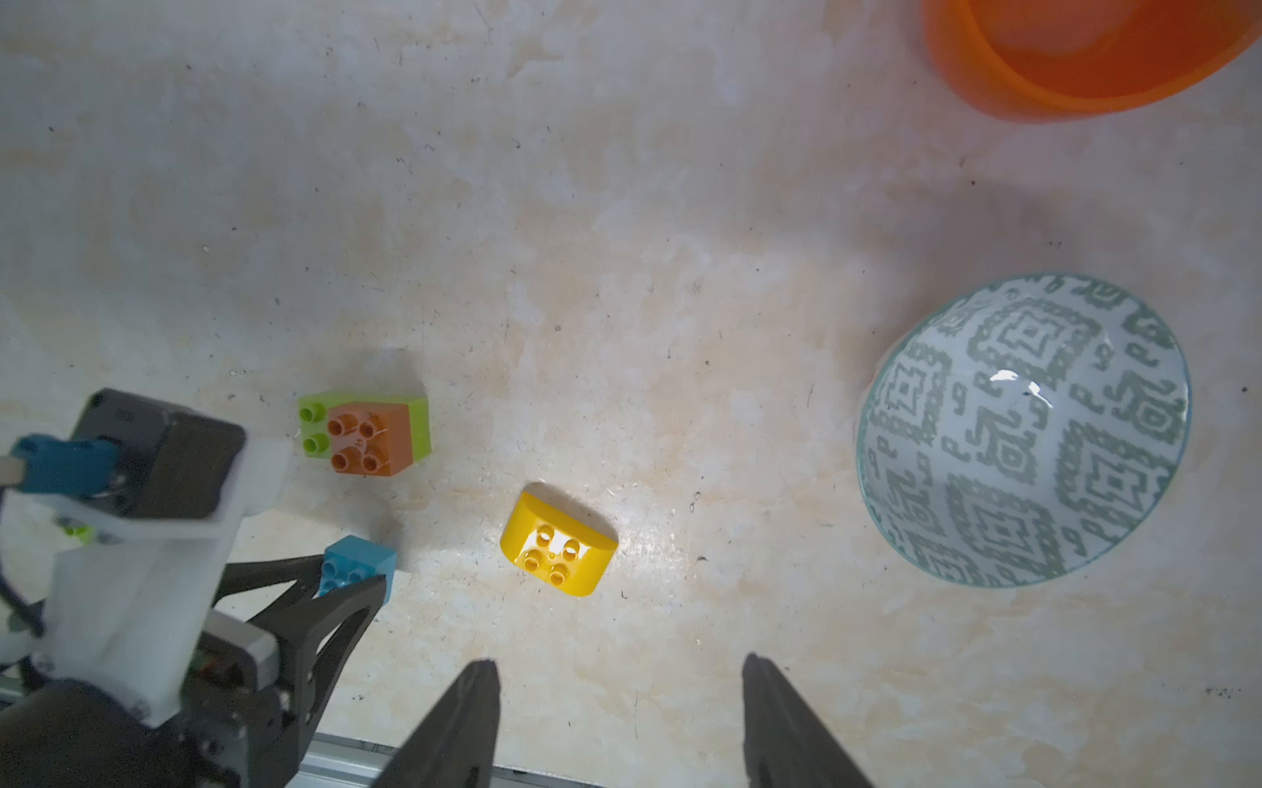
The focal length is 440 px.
To fit around the yellow brick near (557, 543), the fingers should spread 4 cm.
